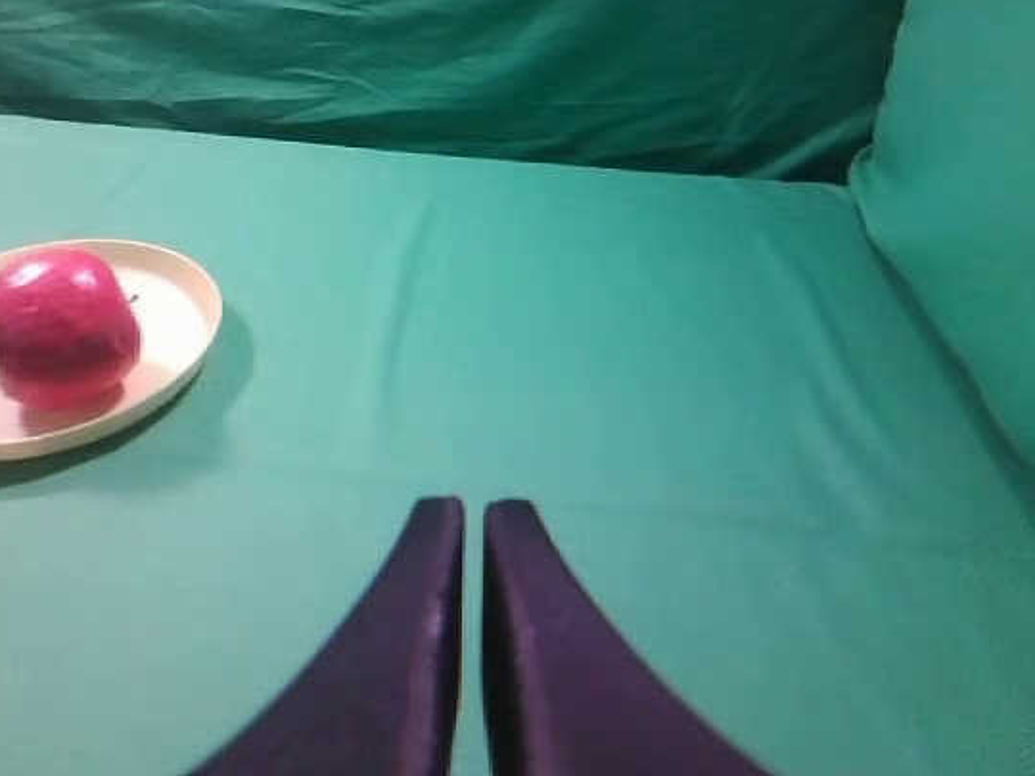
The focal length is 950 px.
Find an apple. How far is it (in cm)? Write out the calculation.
Position in the image: (56, 324)
Edges: (21, 258), (92, 400)
Size in the image = √((92 - 21)² + (400 - 258)²) = 159 px
True size ≈ 7.8 cm
Distance from the camera = focal length · true size / size in the image = 950 · 7.8 / 159 = 46.6 cm
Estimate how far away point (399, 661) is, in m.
0.08
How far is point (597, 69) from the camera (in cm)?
73.5
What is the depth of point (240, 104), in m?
0.79
